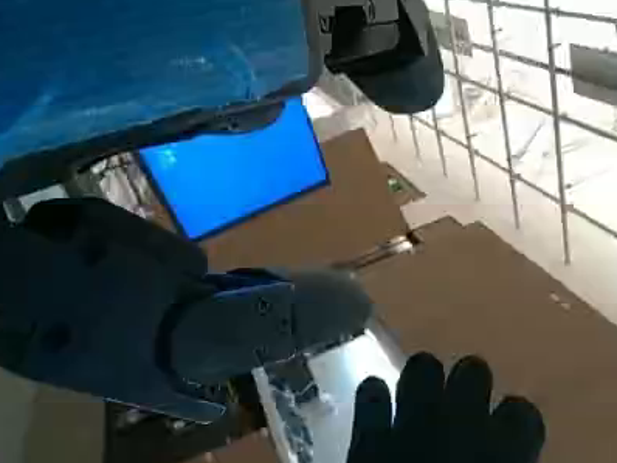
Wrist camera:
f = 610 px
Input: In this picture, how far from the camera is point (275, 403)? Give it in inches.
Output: 113.8 in.
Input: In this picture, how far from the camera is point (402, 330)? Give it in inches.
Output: 116.4 in.
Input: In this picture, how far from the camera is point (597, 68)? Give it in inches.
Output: 123.7 in.
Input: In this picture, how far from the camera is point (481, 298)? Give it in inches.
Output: 118.1 in.
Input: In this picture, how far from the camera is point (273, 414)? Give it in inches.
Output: 104.5 in.
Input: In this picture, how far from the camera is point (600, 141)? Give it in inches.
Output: 131.1 in.
